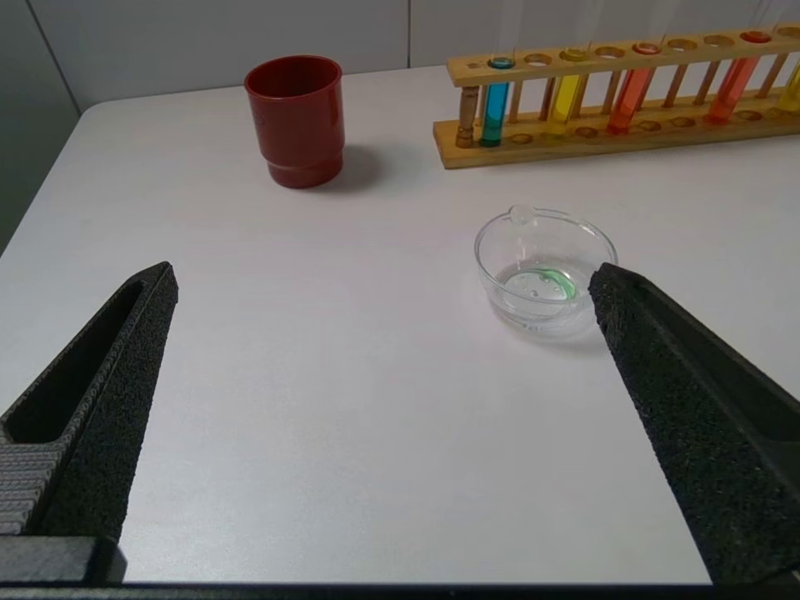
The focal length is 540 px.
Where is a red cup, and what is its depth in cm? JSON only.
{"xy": [298, 148], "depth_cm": 45.3}
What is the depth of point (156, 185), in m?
0.508
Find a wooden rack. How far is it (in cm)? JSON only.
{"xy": [668, 123], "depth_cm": 48.4}
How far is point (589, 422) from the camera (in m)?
0.307
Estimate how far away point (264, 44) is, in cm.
61.6
